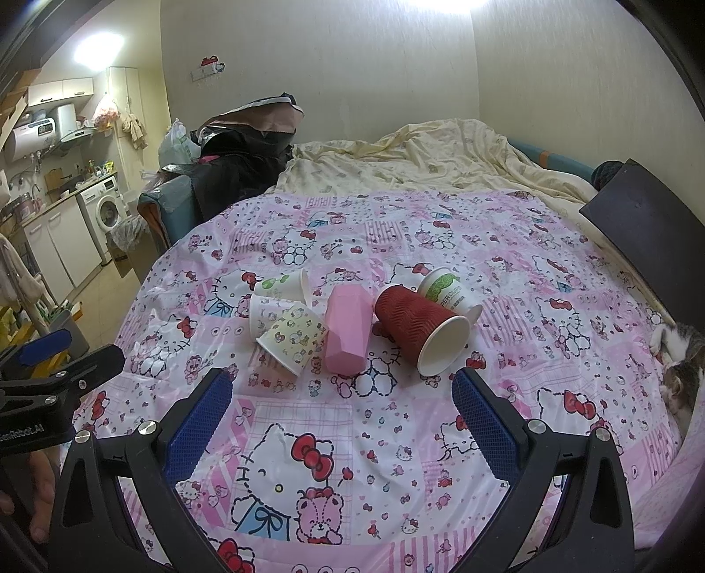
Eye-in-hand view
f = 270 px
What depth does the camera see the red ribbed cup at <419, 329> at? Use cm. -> 30.0
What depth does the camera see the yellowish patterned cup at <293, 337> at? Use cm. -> 30.1
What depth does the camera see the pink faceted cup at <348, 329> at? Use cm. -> 33.1
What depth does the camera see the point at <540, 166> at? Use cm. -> 87.9
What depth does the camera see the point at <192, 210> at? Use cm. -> 63.9
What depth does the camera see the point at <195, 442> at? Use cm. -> 7.5
